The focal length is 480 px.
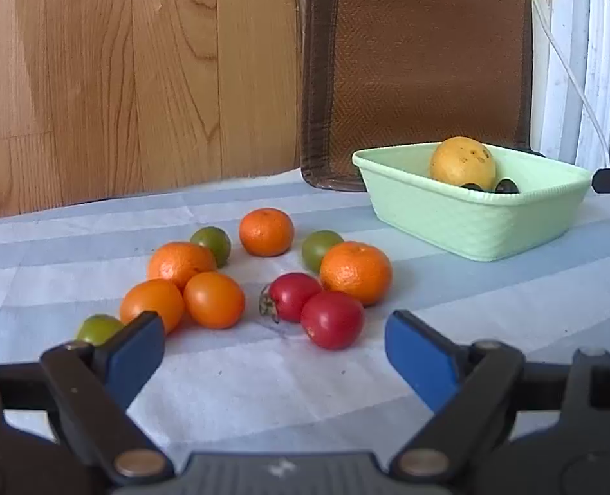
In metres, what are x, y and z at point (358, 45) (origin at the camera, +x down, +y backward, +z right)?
(-0.228, -0.510, 0.062)

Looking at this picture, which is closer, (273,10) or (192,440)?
(192,440)

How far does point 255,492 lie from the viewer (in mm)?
56

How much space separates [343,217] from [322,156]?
0.161 m

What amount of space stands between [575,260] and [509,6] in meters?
0.431

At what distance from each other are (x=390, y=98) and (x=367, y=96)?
0.033 m

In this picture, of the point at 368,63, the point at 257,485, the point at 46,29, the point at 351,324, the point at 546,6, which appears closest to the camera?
the point at 257,485

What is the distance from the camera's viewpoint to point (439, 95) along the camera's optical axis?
581 millimetres

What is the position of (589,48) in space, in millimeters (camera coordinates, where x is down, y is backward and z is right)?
(-303, -615, 456)

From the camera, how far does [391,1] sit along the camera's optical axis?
497mm

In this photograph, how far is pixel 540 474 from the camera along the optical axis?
56mm

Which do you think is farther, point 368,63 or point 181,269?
point 368,63

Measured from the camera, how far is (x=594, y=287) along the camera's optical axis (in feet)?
0.949

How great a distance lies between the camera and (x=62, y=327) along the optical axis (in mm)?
238

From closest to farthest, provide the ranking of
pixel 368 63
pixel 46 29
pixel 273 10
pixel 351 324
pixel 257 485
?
pixel 257 485 → pixel 351 324 → pixel 46 29 → pixel 273 10 → pixel 368 63

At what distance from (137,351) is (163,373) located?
4.22 inches

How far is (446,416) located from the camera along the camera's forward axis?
0.074 metres

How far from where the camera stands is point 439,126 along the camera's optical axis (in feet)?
1.967

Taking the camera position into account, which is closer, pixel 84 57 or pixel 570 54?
pixel 84 57

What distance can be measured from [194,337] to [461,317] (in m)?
0.147

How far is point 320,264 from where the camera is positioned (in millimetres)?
278

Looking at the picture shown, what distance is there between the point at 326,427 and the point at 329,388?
0.081 ft

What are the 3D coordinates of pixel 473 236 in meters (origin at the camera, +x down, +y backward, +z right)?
(-0.006, -0.316, 0.116)
